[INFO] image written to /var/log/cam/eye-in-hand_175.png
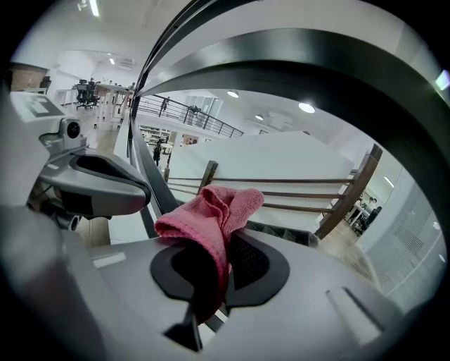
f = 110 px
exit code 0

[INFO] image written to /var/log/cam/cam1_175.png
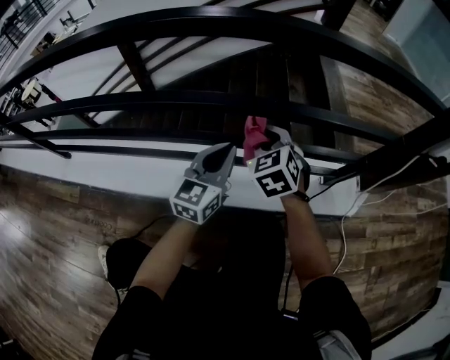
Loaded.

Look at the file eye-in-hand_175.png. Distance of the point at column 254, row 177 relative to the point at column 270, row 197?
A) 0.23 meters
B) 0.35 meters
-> B
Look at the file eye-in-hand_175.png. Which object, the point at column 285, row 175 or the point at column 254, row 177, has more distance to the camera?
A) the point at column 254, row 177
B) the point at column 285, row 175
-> A
